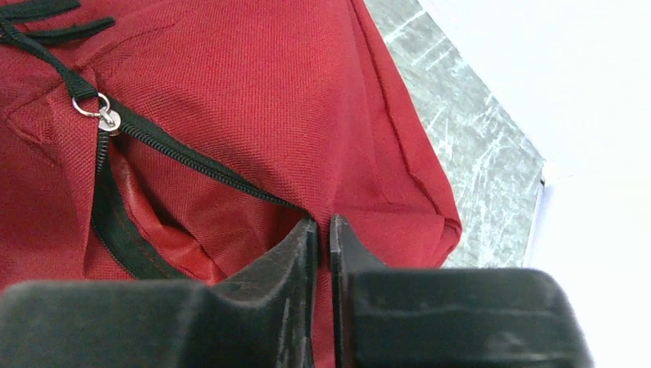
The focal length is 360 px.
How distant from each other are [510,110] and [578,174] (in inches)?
6.99

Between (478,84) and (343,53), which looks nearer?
(343,53)

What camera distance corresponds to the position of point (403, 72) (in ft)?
1.365

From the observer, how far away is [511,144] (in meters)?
0.526

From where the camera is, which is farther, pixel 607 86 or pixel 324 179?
pixel 607 86

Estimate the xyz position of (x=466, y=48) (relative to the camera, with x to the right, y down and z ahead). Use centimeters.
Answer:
(19.4, -18.7, 47.9)

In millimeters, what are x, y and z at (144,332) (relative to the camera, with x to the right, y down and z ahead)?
(-16, 13, 31)

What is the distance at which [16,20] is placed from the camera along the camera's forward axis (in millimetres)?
162

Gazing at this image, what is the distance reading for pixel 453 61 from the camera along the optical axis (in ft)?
1.551

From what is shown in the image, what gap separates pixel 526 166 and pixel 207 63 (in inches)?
21.03

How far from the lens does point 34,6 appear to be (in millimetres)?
167

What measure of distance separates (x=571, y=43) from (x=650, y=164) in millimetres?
243

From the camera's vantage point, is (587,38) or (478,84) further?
(478,84)

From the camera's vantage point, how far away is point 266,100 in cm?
15.5

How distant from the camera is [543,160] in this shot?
57.4 cm

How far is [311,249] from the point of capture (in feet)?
0.426

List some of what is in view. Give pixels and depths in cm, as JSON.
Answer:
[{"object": "bag", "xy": [256, 90], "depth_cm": 15.5}]

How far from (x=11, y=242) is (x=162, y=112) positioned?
9.7 cm
